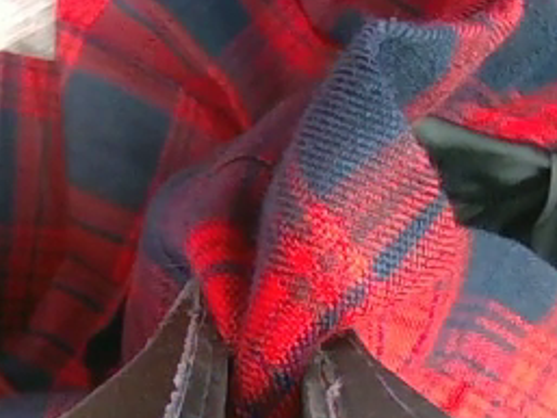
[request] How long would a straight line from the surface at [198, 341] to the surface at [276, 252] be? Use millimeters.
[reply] 18 millimeters.
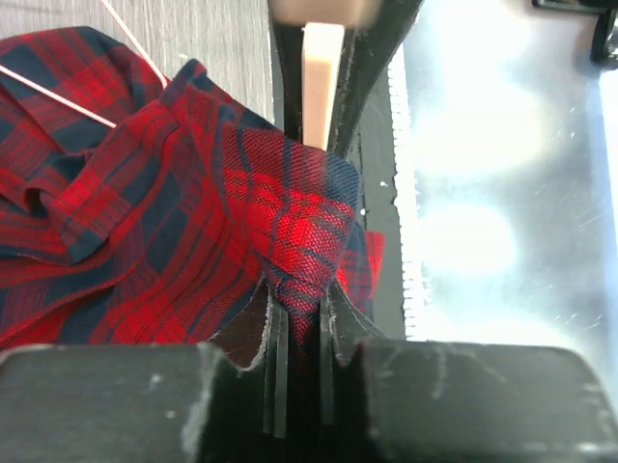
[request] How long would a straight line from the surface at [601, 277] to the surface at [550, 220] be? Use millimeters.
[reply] 121 millimeters.
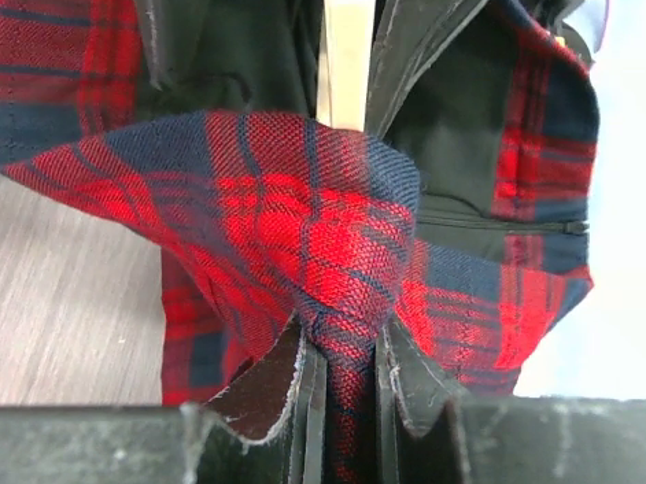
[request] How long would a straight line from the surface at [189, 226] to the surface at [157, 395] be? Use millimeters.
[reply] 302 millimeters.
